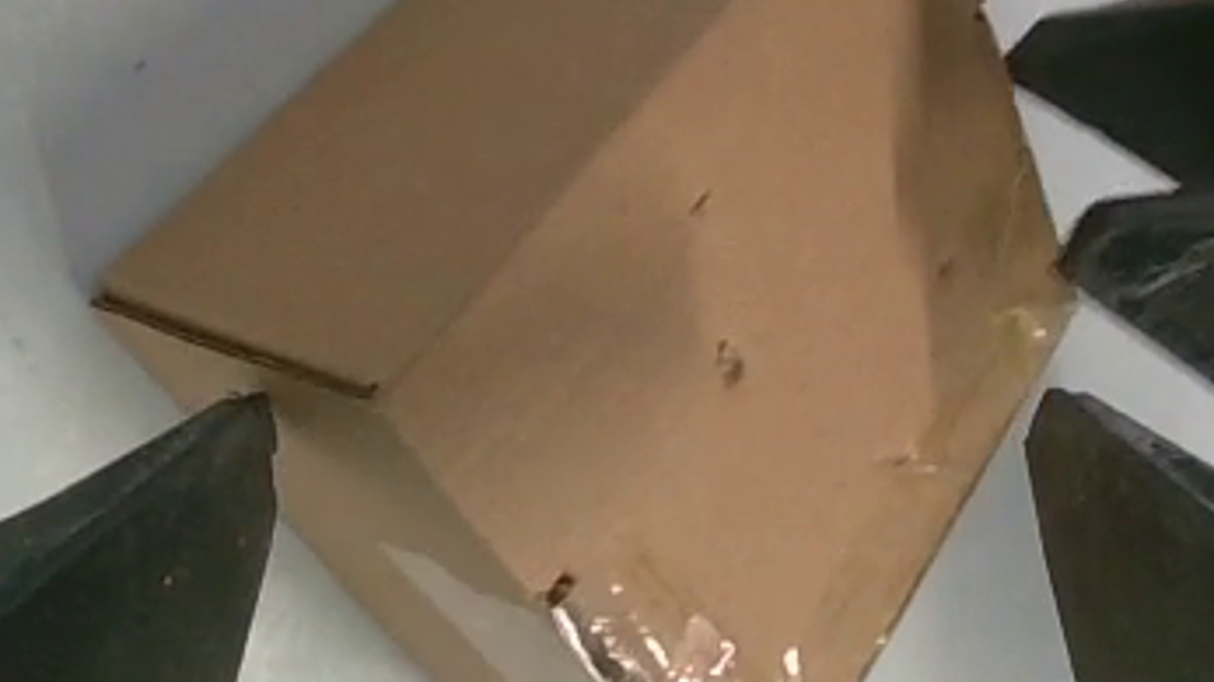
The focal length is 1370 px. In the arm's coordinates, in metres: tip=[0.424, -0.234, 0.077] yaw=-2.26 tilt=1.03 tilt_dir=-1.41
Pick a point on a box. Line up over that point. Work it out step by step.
Box: at (638, 288)
Going straight down, the gripper lands at: (609, 380)
Error right in the image ≈ 0.005 m
Error up in the image ≈ 0.010 m
Image right, in the arm's axes = (cos(yaw), sin(yaw)) = (cos(-2.26), sin(-2.26)) = (-0.636, -0.772)
Image up, in the arm's axes = (-sin(yaw), cos(yaw)) = (0.772, -0.636)
Move = error right · image right + error up · image up = 0.005 · (-0.636, -0.772) + 0.010 · (0.772, -0.636) = (0.005, -0.010) m
Goal = tip + move = (0.424, -0.234) + (0.005, -0.010) = (0.429, -0.244) m
Distance to move = √(0.005² + (-0.010)²) = 0.011 m
Lined up already (within 0.02 m)? 0.011 < 0.02, so yes
